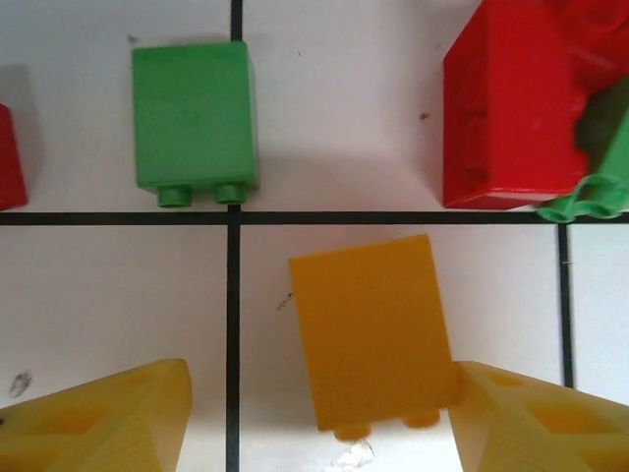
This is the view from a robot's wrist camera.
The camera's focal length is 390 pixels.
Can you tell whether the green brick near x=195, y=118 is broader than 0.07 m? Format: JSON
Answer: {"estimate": false}
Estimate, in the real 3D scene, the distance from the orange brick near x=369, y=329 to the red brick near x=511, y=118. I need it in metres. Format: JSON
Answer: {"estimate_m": 0.057}
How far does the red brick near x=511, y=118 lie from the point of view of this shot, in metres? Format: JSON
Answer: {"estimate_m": 0.087}
